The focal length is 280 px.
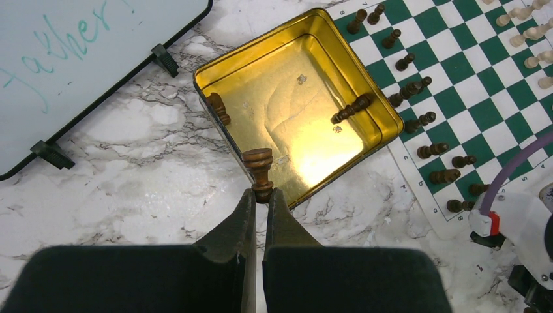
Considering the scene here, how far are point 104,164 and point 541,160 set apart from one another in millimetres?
557

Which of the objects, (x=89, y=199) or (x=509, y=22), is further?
(x=509, y=22)

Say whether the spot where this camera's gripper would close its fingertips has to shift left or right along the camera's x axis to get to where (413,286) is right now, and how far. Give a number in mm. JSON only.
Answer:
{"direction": "right", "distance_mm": 22}

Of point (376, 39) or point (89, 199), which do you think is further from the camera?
point (376, 39)

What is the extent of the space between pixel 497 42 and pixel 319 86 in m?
0.283

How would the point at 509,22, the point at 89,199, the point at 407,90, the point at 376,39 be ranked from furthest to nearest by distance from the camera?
the point at 509,22
the point at 376,39
the point at 407,90
the point at 89,199

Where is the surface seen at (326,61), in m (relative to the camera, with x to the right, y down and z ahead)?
(0.060, -0.124, 0.356)

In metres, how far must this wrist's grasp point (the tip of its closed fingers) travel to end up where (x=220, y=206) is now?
0.181

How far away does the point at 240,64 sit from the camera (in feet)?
1.099

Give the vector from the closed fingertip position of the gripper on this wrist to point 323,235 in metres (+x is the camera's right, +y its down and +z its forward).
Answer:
(0.059, 0.069, 0.179)

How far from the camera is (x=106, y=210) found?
0.984 feet

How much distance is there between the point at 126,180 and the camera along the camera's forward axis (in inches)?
12.13

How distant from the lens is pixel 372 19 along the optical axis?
0.377 metres

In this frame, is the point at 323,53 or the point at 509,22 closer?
the point at 323,53

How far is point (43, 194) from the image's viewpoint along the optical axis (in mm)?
294

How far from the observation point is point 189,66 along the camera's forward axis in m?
0.339

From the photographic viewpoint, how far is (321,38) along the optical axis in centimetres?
34.5

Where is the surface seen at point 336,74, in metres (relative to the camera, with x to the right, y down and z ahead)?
(0.072, -0.107, 0.354)

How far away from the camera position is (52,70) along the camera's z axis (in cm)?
25.6

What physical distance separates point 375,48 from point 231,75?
196 millimetres

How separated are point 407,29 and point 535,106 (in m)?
0.212

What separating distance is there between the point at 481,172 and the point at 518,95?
133 mm

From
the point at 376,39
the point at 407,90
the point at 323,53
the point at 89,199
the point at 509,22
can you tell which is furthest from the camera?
the point at 509,22

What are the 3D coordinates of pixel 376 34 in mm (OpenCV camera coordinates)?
(132, -170, 381)

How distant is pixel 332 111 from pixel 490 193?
183mm

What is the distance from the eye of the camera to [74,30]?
25.4 cm

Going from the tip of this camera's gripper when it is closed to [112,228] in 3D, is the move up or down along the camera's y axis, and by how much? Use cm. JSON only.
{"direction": "down", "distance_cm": 5.4}
